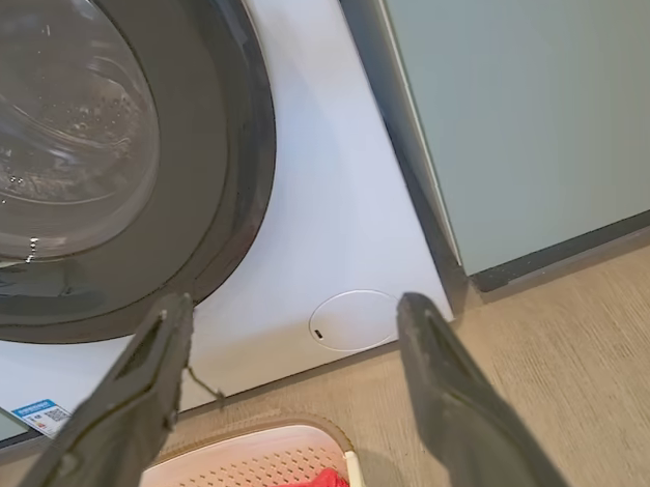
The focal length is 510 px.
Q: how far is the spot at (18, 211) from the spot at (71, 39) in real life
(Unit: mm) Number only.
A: 199
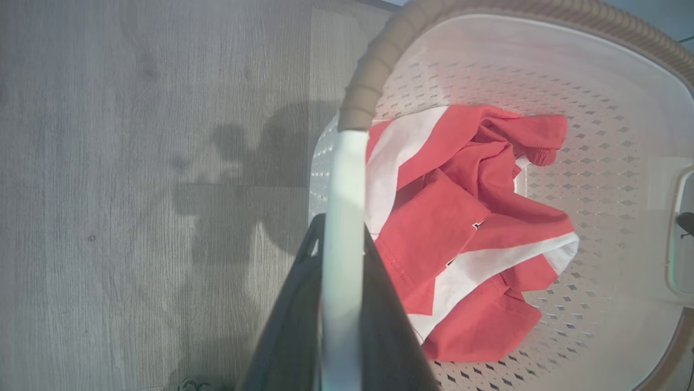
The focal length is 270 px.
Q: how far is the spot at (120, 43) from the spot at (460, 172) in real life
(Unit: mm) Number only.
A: 494
